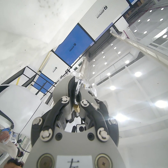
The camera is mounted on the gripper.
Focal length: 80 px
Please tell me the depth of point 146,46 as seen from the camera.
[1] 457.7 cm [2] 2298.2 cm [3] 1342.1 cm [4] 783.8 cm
4
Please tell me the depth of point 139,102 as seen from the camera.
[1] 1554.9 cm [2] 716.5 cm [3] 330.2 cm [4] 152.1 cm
2
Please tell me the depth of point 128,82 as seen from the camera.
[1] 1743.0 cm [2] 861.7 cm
2
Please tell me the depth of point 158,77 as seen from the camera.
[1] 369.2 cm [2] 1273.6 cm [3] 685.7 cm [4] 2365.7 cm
3
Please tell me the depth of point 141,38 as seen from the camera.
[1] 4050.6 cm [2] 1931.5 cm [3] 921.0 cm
3
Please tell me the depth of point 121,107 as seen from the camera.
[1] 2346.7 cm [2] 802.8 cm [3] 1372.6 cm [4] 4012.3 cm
2
